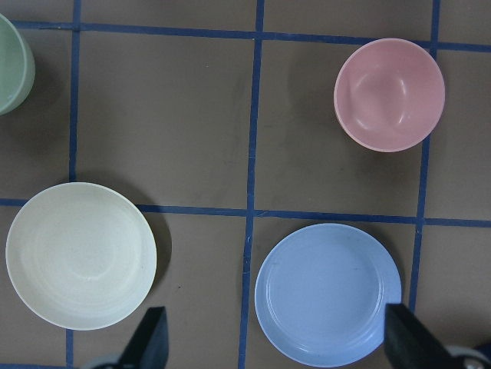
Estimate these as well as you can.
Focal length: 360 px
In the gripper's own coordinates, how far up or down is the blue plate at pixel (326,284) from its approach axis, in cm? It's 11.4 cm down.
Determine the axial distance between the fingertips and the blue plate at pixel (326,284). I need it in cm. Around 33.0 cm to go.
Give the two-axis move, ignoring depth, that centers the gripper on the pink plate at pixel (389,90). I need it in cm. Slide 17.4 cm right and 15.1 cm up.
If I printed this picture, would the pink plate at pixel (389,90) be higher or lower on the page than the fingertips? The pink plate at pixel (389,90) is higher in the picture.
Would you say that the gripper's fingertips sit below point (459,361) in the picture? No.
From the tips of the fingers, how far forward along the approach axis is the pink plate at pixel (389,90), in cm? Approximately 33.1 cm.
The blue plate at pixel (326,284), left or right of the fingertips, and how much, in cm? Looks like 9.6 cm right.
